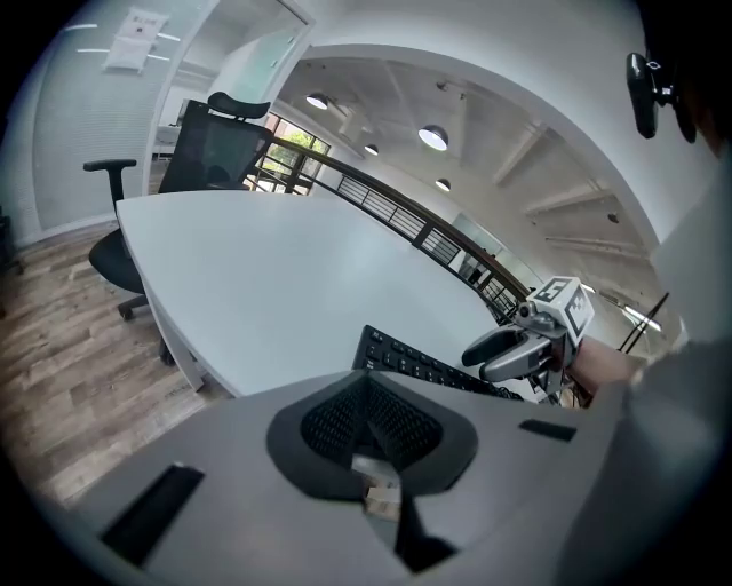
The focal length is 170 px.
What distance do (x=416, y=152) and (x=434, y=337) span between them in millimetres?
5996

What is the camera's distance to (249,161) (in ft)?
1.925

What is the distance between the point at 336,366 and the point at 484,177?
608.6 cm

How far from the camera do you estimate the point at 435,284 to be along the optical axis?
1.858 ft

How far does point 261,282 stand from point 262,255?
60 mm

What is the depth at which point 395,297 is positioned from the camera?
33.5cm

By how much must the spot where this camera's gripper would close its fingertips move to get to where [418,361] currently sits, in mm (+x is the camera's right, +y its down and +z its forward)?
(51, 28, 69)

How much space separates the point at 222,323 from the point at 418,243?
3.733 ft

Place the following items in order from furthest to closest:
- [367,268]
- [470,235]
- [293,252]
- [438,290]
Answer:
1. [470,235]
2. [438,290]
3. [367,268]
4. [293,252]

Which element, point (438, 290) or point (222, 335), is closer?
point (222, 335)

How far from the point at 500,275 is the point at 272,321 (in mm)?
1178

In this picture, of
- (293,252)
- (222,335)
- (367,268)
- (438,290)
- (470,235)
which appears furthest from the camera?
(470,235)

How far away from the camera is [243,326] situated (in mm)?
128

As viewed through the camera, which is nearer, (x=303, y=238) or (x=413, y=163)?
(x=303, y=238)

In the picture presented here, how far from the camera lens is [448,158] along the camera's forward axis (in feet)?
13.271

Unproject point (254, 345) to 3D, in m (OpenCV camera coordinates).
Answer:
(-0.090, 0.046, 0.122)

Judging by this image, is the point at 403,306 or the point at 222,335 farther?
the point at 403,306

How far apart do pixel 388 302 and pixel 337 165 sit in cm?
127.6

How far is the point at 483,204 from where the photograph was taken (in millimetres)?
4364

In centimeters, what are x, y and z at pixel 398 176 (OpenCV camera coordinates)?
(109.4, -368.8, 503.6)

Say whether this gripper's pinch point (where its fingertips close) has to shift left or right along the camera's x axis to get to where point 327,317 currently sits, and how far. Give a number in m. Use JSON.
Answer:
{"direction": "left", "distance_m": 0.052}

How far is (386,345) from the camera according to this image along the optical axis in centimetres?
17.7

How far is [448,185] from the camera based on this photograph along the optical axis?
400.1 centimetres

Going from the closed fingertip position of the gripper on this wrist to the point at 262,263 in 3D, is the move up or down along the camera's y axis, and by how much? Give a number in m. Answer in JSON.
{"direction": "up", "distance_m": 0.086}

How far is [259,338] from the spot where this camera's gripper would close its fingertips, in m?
0.101

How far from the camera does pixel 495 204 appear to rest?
13.584ft

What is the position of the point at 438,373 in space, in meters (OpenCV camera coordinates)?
(0.084, 0.098, 0.176)
